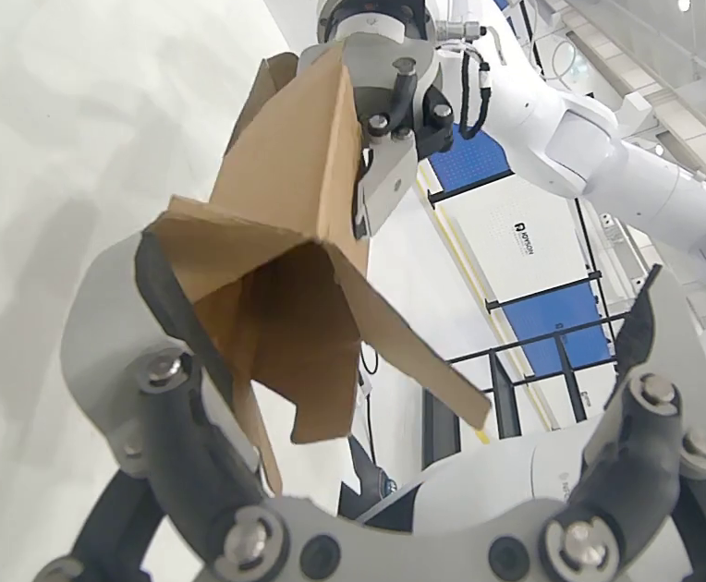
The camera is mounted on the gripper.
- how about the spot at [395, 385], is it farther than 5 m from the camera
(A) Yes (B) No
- B
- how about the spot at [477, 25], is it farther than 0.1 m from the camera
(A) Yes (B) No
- A
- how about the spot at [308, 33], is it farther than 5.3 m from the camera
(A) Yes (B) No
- B
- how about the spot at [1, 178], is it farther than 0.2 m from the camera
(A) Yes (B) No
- A
